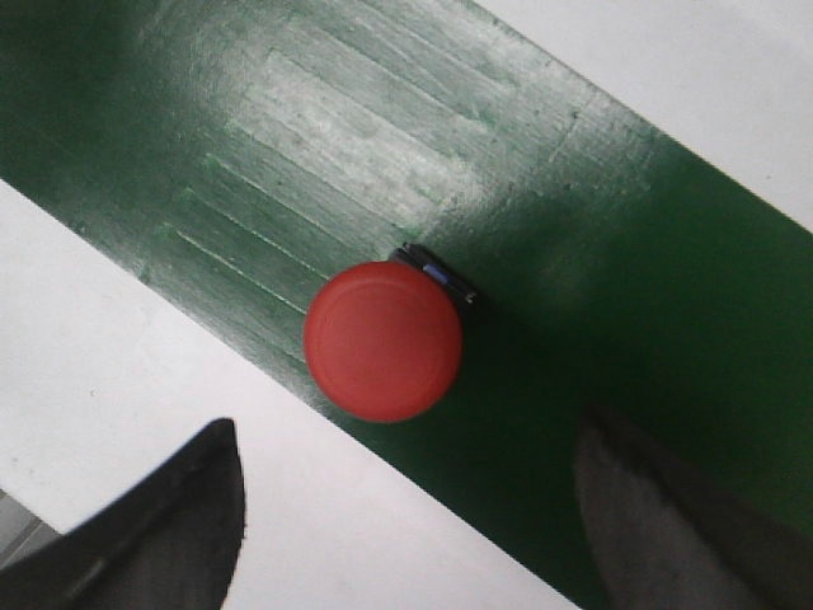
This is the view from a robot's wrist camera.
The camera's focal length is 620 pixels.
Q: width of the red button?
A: 0.038 meters
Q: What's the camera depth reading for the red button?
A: 0.146 meters
